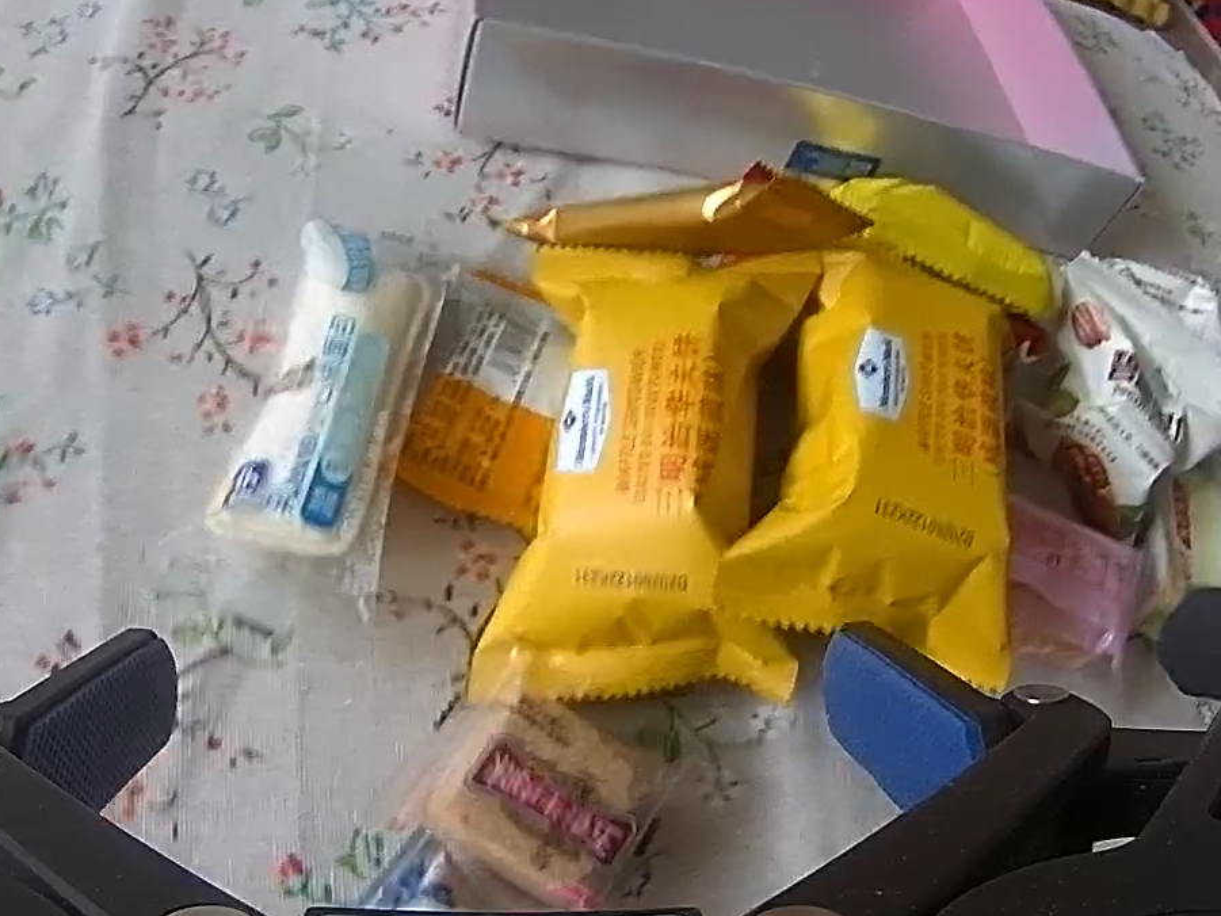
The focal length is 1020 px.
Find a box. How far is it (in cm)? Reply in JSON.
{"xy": [778, 134], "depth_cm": 31.2}
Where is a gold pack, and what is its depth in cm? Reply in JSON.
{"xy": [697, 216], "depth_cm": 23.3}
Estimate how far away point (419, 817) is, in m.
0.20
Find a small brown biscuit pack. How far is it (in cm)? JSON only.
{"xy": [550, 798], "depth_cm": 19.6}
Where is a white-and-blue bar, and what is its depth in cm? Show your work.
Position in the image: (324, 432)
Edge pixels: (280, 379), (406, 421)
Apparent size = √((406 - 280)² + (421 - 379)²) = 133 px
Physical size ≈ 3.2 cm
Distance from the camera = focal length × physical size / apparent size = 1020 × 3.2 / 133 = 24.5 cm
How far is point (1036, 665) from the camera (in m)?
0.25
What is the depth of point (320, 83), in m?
0.33
